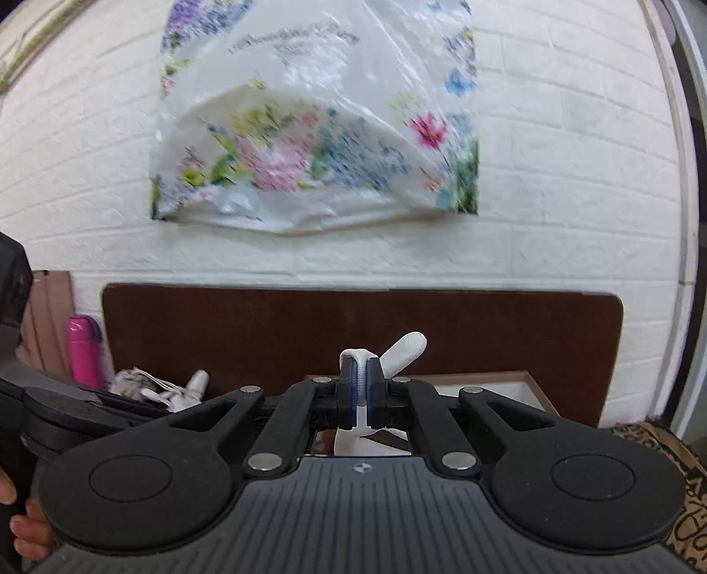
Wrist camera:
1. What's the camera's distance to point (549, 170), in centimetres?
That's 39.6 centimetres.
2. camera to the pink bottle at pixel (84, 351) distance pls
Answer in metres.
0.432 metres, roughly.
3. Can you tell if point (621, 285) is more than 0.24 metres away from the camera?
Yes.
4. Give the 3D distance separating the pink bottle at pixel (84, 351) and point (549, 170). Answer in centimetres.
Estimated: 81.9 centimetres.
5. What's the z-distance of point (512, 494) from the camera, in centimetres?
It's about 4.4 centimetres away.
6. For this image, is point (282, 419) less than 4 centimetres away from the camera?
No.
